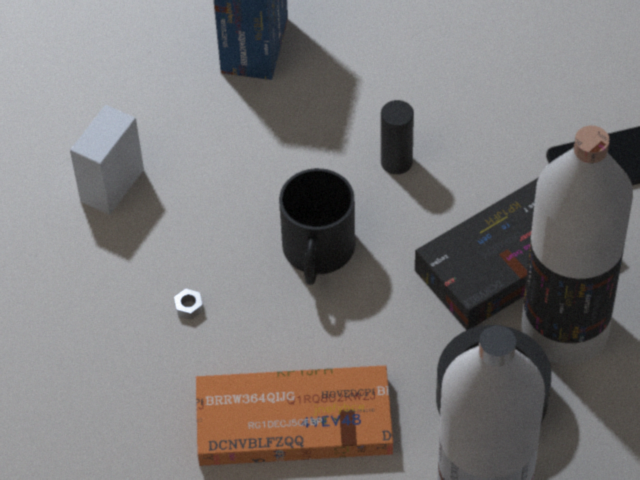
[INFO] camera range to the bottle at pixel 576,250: 1.86 meters
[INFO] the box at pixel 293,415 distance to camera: 1.97 meters
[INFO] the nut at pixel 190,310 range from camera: 2.05 meters
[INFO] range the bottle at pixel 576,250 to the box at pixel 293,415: 0.32 meters
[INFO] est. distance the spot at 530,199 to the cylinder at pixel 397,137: 0.15 meters
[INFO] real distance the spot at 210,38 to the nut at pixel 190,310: 0.37 meters
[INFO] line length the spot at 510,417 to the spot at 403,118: 0.48 meters
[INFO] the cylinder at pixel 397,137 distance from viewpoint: 2.11 meters
